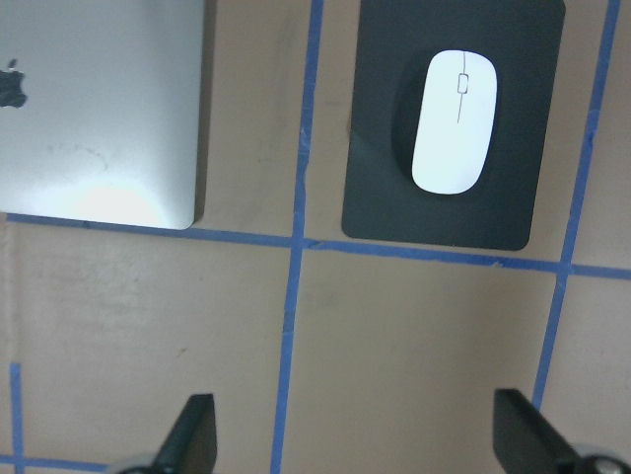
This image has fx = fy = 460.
Operator: side-to-side offset of the mouse from fingertips
Give it in centimetres. A rough figure will do. Positive means left.
Robot: -10
Operator: How far into the scene is the mouse, counting from the camera (centimetres)? A rough figure will do.
Robot: 36
